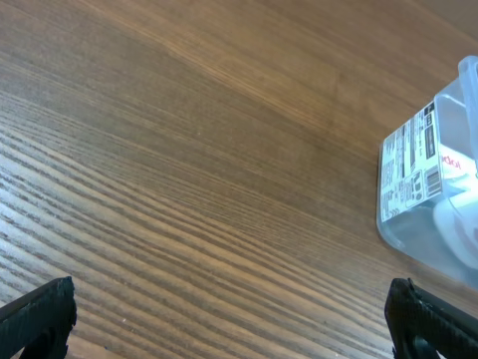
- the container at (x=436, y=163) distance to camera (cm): 21.5
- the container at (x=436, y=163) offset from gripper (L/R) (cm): right 13.7
